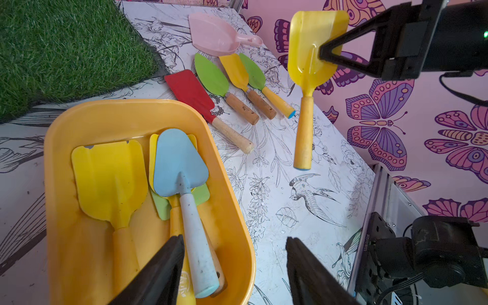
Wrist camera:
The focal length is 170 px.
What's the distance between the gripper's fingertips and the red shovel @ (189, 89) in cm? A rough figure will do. ~29 cm
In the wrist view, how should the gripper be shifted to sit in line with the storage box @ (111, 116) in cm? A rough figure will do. Left: 15 cm, up: 3 cm
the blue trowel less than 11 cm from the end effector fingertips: No
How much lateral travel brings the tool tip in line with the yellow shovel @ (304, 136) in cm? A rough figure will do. Right: 10 cm
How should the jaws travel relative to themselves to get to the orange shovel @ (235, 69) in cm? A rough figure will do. Left: 0 cm, up: 6 cm, forward: 38 cm
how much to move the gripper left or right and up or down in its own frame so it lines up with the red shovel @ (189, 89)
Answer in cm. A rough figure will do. Left: 9 cm, up: 4 cm
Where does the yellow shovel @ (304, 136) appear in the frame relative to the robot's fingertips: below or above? Above
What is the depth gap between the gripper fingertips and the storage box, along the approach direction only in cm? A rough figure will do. ~14 cm
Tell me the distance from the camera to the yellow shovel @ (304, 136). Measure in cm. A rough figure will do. ~24 cm
